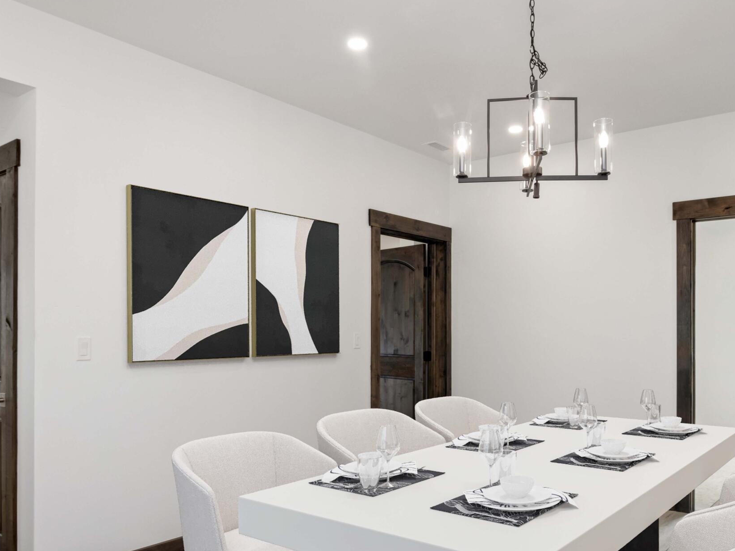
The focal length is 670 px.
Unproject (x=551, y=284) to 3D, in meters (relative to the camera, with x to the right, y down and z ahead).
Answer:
(1.36, 0.08, 4.89)

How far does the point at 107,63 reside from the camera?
10.9 feet

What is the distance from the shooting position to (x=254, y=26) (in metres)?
3.18

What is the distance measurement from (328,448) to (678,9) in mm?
2395

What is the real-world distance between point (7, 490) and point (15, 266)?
101 cm

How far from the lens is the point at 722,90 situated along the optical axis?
390cm

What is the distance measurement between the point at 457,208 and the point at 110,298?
306cm

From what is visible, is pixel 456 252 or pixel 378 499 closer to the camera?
pixel 378 499

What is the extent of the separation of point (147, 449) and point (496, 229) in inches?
121

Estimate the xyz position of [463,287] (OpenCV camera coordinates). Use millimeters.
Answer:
(779, 108, 5354)

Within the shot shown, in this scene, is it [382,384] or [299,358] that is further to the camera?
[382,384]

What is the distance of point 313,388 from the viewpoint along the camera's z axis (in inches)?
166

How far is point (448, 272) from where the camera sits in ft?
17.8

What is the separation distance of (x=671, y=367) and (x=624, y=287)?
0.63 m

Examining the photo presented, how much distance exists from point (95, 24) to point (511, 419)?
2.55 m

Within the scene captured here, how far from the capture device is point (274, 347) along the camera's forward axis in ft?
12.9

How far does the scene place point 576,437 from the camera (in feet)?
8.66

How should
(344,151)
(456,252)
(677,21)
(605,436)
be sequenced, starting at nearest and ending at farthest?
(605,436), (677,21), (344,151), (456,252)

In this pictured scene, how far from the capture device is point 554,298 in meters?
4.86

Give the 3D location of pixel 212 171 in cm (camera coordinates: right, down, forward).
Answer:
(-83, -55, 372)

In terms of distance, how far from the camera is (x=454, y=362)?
17.6 feet

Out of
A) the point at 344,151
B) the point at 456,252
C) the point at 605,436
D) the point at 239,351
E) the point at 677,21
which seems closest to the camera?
the point at 605,436

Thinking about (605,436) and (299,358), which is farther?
(299,358)
